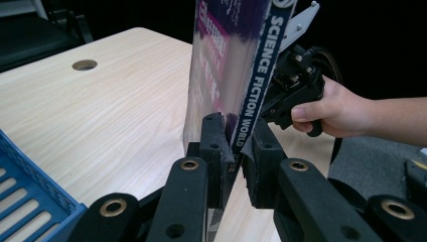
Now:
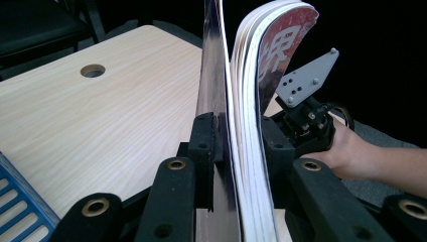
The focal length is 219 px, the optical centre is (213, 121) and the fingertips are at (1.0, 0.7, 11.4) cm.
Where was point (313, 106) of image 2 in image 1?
[300, 52]
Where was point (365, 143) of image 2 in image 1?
[355, 95]
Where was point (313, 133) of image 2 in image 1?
[303, 83]
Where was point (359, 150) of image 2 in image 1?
[350, 99]
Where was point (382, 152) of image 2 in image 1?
[373, 102]
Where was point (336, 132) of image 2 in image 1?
[326, 85]
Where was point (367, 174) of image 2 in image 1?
[361, 125]
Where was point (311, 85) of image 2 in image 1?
[295, 31]
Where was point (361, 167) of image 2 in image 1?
[354, 116]
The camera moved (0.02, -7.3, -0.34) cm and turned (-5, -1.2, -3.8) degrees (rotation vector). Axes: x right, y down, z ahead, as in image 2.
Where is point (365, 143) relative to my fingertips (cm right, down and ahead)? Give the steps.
In image 1: (355, 95)
Lens distortion: small
With the camera's turn undone = (355, 95) rotated by (5, 1.2, 3.8) degrees = (366, 85)
Parallax in y = 85 − 143 = -58 px
Pixels from centre = 85 − 121 = -36 px
Depth = (focal length × move down − pixels from centre × move ahead) / parallax = (219 × (-7.3) − (-36) × (-0.34)) / (-58) = (-1598.7 − 12.24) / (-58) = -1610.94 / (-58) = 27.8 cm
Right of the camera ≈ 19.4 cm
Down from the camera ≈ 2.9 cm
Offset = (right, down, depth) − fingertips = (19.4, 2.9, 27.8) − (1.0, 0.7, 11.4) = (18.4, 2.2, 16.4) cm
Would the fingertips close on that exact spot? no
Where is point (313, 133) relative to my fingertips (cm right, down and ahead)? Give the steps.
In image 1: (303, 83)
Lens distortion: small
With the camera's turn undone = (303, 83) rotated by (5, 1.2, 3.8) degrees = (313, 69)
Parallax in y = 69 − 133 = -64 px
Pixels from centre = 69 − 121 = -52 px
Depth = (focal length × move down − pixels from centre × move ahead) / parallax = (219 × (-7.3) − (-52) × (-0.34)) / (-64) = (-1598.7 − 17.68) / (-64) = -1616.38 / (-64) = 25.3 cm
Right of the camera = (x − centre x) × depth / focal length = (313 − 213) × 25.3 / 219 = 11.6 cm
Down from the camera = (y − centre y) × depth / focal length = (133 − 121) × 25.3 / 219 = 1.4 cm
Offset = (right, down, depth) − fingertips = (11.6, 1.4, 25.3) − (1.0, 0.7, 11.4) = (10.6, 0.7, 13.9) cm
Would the fingertips close on that exact spot? no
